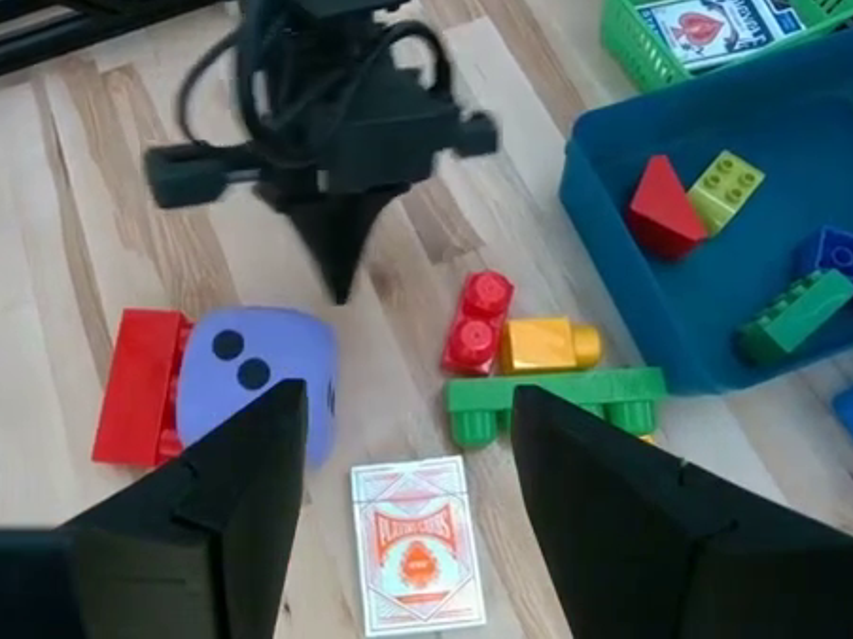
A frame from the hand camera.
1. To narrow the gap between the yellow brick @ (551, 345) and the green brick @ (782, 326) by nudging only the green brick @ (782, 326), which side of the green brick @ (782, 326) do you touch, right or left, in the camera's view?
right
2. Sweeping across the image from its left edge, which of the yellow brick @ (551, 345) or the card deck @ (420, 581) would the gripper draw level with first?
the card deck
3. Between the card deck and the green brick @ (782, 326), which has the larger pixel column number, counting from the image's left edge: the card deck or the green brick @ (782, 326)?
the green brick
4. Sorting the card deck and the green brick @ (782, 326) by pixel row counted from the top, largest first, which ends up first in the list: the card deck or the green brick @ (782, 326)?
the card deck
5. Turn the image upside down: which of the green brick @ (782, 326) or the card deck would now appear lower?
the green brick
